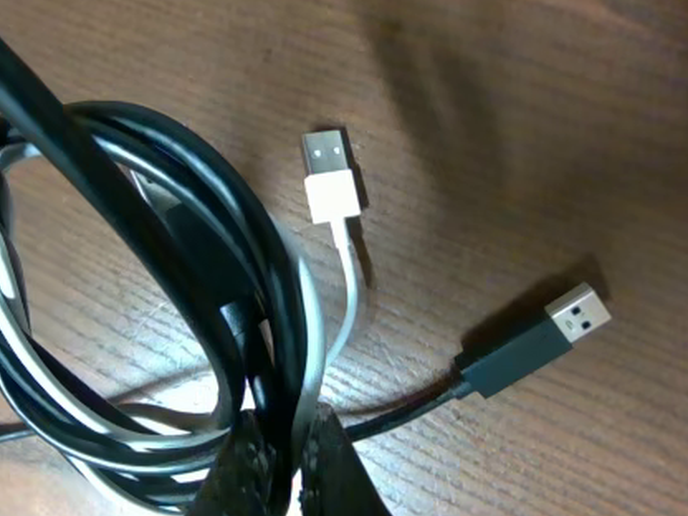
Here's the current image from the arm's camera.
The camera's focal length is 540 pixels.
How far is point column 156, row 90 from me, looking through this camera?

I'd estimate 16.7 cm.

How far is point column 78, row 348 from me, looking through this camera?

I'd estimate 17.7 cm.

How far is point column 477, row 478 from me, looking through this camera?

I'd estimate 16.1 cm.

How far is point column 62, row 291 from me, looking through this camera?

I'd estimate 17.7 cm.

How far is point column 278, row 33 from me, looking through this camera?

I'd estimate 16.1 cm.

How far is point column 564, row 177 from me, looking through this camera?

I'd estimate 15.3 cm.

